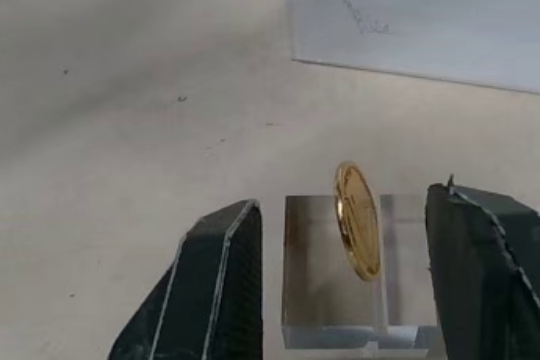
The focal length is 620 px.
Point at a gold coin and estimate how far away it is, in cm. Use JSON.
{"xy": [356, 201], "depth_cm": 11.5}
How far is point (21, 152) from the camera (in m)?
0.157
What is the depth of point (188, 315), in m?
0.068
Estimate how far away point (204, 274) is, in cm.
7.3
